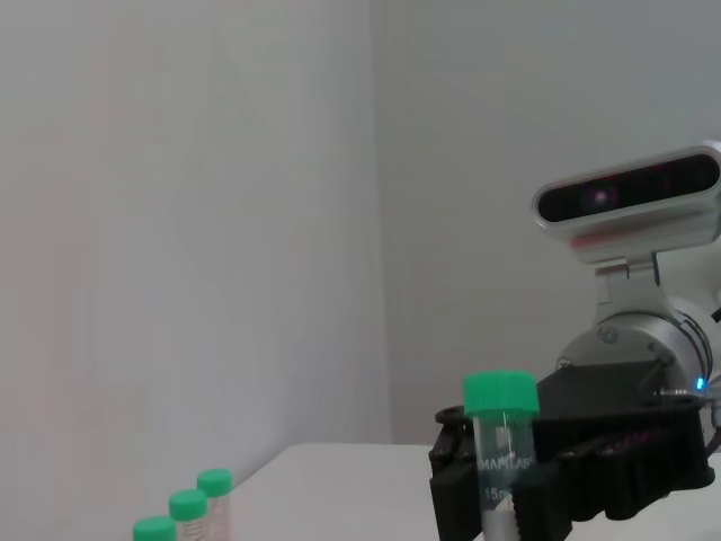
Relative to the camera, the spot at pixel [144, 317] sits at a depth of 0.656 metres.
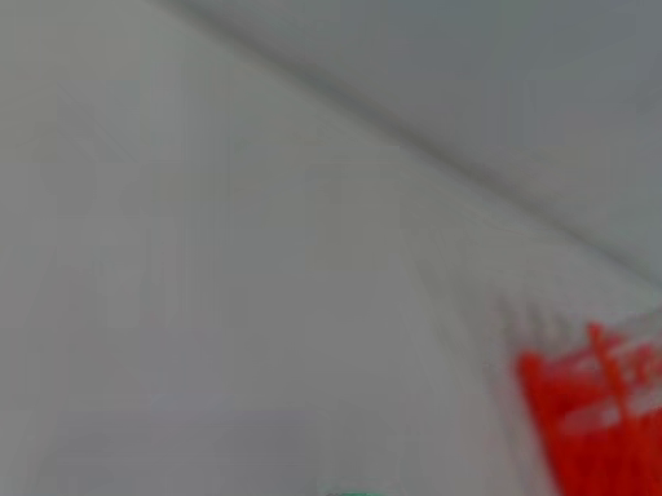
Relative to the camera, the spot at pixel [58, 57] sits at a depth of 0.350 metres.
